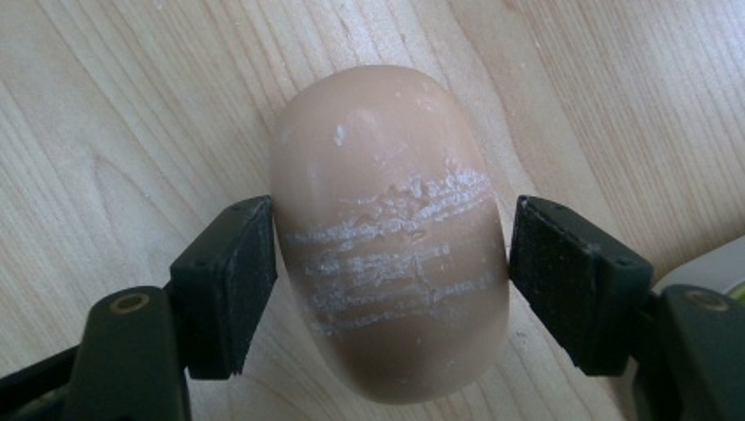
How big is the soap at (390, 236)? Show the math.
True size: about 7.5 cm
Edges: (349, 69), (431, 397)
Size in the image = sqrt((431 - 349)^2 + (397 - 69)^2) = 338 px
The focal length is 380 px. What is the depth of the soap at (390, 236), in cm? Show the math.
Distance = focal length * true size / size in the image = 380 * 7.5 / 338 = 8.4 cm
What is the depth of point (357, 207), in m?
0.077
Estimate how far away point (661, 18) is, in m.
0.119
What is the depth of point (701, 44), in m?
0.121
